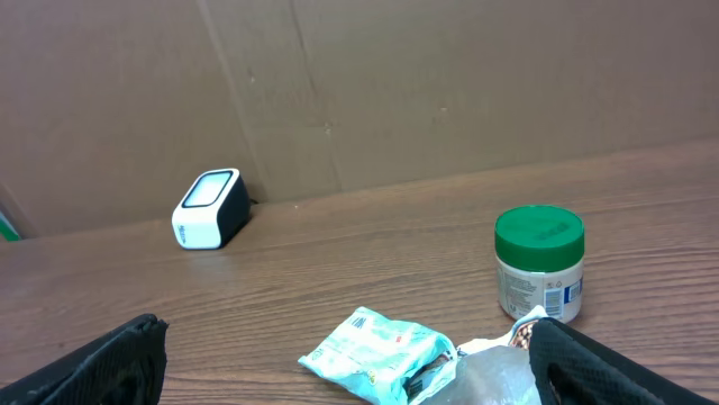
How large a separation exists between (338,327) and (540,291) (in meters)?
0.17

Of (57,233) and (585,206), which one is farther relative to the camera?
(57,233)

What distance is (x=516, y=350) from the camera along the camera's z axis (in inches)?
9.56

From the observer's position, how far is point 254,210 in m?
0.68

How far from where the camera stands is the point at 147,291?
0.50 meters

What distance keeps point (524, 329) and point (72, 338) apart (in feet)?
1.68

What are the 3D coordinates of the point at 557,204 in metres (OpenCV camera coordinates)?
(0.258, 0.004, 0.464)

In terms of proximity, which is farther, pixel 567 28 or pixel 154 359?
pixel 567 28

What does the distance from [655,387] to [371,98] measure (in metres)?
0.56

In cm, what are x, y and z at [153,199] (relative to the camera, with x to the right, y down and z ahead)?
(-42.0, -0.3, 75.1)

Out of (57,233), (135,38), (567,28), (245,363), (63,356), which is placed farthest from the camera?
(57,233)

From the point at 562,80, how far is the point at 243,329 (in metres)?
0.54

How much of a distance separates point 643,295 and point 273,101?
0.55 metres

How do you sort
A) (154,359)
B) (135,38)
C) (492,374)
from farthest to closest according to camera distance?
(135,38) → (492,374) → (154,359)

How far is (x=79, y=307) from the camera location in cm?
50.6

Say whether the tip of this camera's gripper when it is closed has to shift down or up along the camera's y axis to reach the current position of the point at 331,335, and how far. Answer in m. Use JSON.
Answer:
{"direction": "down", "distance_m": 0.083}

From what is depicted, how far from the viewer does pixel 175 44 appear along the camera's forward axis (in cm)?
59.4

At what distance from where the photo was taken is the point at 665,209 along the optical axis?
1.331ft

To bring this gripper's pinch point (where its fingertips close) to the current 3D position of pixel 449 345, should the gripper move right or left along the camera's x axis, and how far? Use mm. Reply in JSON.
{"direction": "right", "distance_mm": 68}

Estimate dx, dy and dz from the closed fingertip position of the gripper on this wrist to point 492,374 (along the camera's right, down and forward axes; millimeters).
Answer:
(84, 72, 129)

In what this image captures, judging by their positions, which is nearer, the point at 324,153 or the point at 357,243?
the point at 357,243

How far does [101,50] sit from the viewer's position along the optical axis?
62.1 cm

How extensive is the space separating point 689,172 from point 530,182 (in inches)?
7.22

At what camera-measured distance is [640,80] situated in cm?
50.7

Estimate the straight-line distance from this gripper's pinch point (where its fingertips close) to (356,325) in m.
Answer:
0.24

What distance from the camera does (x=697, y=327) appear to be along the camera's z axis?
0.27 metres

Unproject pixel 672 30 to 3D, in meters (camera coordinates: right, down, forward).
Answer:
(0.416, -0.224, 0.476)
